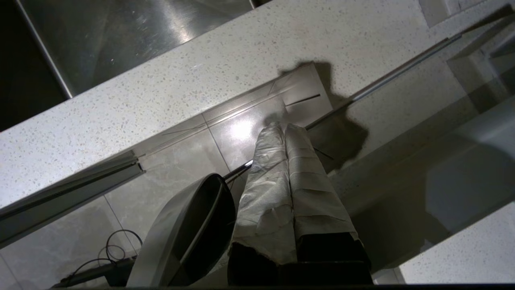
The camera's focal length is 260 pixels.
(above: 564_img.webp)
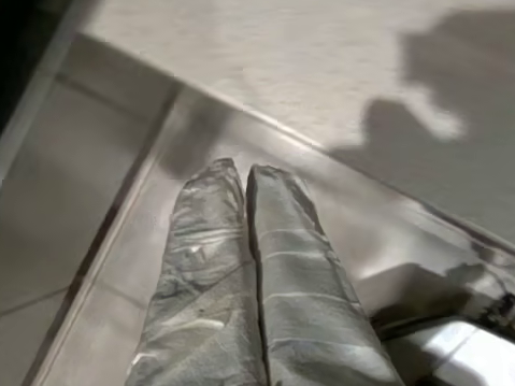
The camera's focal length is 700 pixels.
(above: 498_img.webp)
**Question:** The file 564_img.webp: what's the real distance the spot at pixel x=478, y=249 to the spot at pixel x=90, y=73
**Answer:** ~808mm.

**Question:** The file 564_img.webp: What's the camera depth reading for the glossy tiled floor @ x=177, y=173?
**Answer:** ~1173mm.

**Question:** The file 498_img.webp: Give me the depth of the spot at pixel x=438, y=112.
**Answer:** ~411mm.

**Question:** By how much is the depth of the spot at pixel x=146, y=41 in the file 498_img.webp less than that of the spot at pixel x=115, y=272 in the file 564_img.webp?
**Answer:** 763mm.

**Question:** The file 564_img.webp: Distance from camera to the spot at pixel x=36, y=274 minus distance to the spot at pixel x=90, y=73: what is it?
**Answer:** ~693mm.

